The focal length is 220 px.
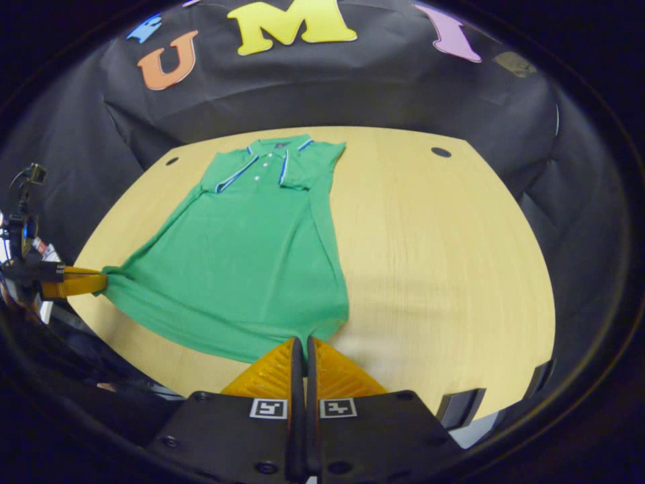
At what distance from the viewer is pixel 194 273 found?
0.272 m

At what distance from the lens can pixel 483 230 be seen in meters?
0.280

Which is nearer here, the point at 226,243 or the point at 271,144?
the point at 226,243

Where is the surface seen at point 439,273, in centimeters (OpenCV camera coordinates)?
(15.3, 4.4, 24.6)

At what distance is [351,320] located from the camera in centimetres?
22.0

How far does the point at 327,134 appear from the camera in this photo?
0.539 m

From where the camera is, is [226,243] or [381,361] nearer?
[381,361]

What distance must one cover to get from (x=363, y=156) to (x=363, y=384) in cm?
46.5

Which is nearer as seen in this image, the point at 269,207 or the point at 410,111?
the point at 269,207

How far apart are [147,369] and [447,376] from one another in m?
0.385

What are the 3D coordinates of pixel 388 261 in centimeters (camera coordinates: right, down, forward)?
(8.5, 2.7, 26.6)

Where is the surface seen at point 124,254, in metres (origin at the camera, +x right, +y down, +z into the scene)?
(-0.418, 0.026, 0.310)

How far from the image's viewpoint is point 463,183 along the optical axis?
0.360 metres

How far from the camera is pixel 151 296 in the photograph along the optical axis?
230 millimetres

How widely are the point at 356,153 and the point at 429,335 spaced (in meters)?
0.428

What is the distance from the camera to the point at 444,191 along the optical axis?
0.345m

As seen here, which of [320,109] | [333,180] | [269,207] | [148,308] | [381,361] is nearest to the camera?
[381,361]

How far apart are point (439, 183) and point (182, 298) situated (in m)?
0.492

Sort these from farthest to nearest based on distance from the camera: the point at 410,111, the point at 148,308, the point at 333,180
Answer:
1. the point at 410,111
2. the point at 333,180
3. the point at 148,308

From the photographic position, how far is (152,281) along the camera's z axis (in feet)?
0.860

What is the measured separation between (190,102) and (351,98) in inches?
21.96

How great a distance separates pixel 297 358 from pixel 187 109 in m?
0.892

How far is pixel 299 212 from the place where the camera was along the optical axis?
0.336m
